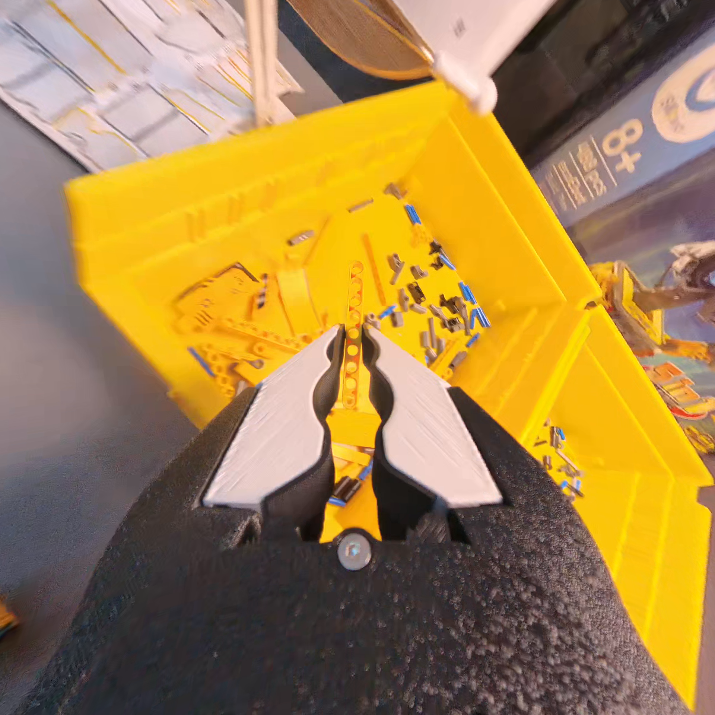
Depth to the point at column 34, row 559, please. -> 14.6 centimetres
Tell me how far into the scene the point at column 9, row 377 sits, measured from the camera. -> 15.5 centimetres
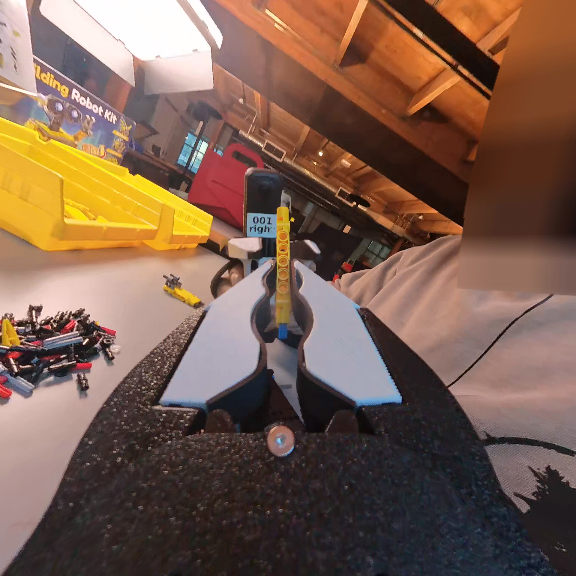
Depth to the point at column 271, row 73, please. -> 354.2 centimetres
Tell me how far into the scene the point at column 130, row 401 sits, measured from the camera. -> 6.3 centimetres
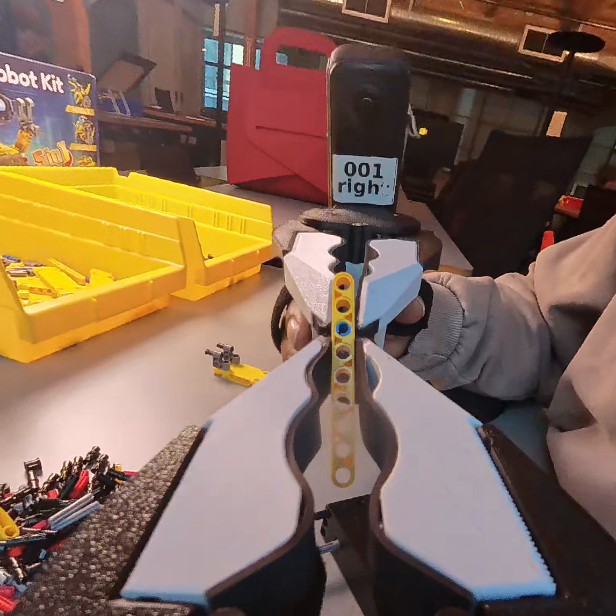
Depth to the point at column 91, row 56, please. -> 73.4 centimetres
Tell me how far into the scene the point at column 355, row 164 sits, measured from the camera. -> 28.1 centimetres
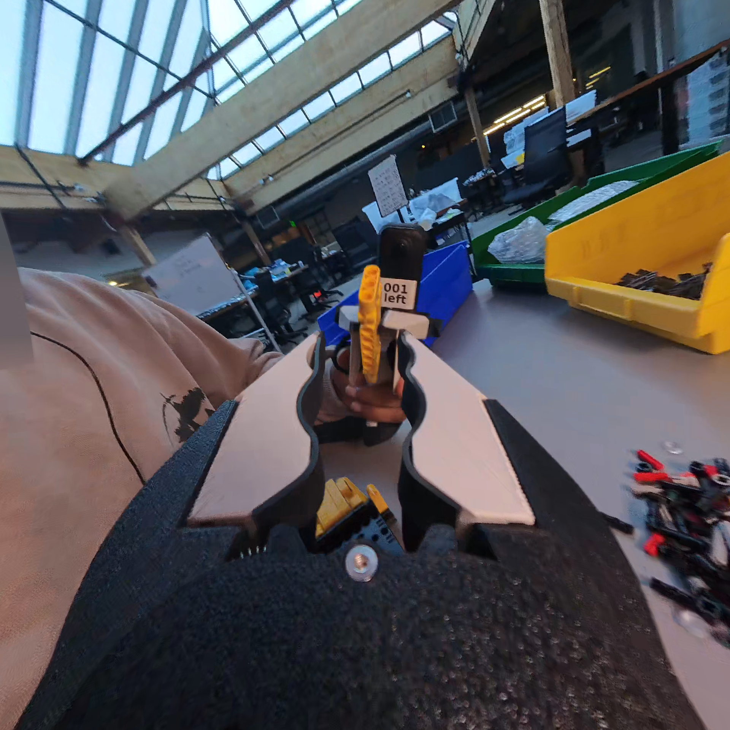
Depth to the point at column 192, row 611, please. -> 4.6 centimetres
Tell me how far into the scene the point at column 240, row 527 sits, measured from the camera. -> 6.1 centimetres
